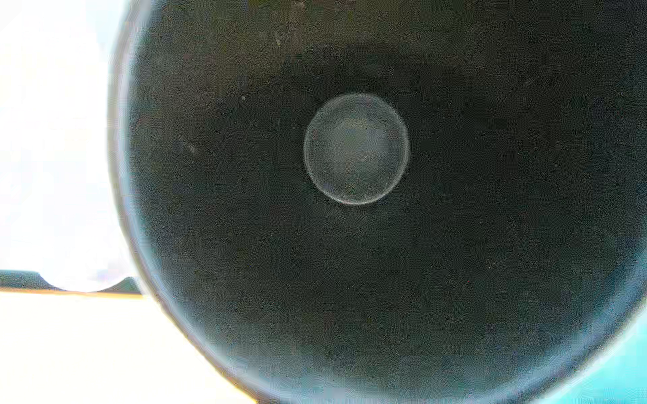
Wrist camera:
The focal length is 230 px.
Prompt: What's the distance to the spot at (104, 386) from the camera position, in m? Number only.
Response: 0.200

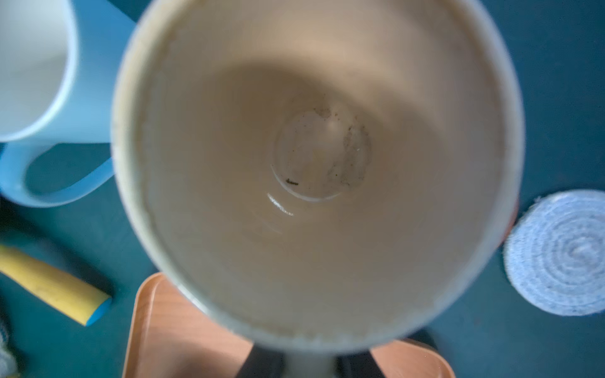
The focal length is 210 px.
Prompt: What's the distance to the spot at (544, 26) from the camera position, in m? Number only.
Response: 0.175

